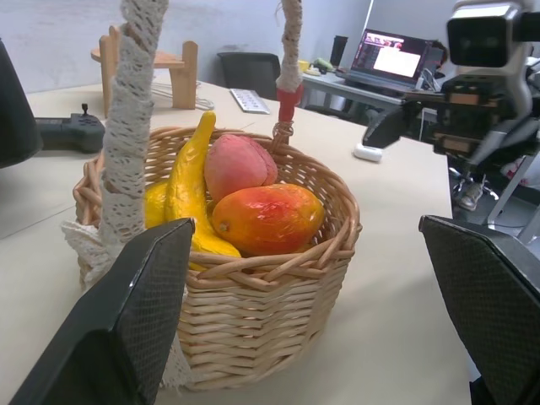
[request] Tell me the distance from the camera to point [20, 311]. Reply in plain English.
[reply] In camera coordinates, point [20, 311] has a depth of 23.7 centimetres.
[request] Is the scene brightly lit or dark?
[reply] Brightly lit
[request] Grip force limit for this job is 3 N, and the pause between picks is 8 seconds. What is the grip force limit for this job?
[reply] 3 N
[request] For the log: distance between point [21, 321] and the basket near [253, 311]? Reply in plain English.
[reply] distance from point [21, 321] to the basket near [253, 311] is roughly 17.6 centimetres
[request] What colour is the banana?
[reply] Yellow
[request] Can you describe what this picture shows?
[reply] A wicker basket of fruit sits on a pale table between two dark gripper fingers, with a robot arm and an open laptop in the background.
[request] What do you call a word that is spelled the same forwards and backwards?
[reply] It is called a palindrome.
[request] How big is the depth gap between the mango near [268, 219] and point [231, 288]? Reply in plain English.
[reply] Along the optical axis, the mango near [268, 219] is offset behind point [231, 288] by 3.9 centimetres.
[request] Depth estimate for the basket near [253, 311], please. Reply in plain English.
[reply] The basket near [253, 311] is at a depth of 17.4 centimetres.
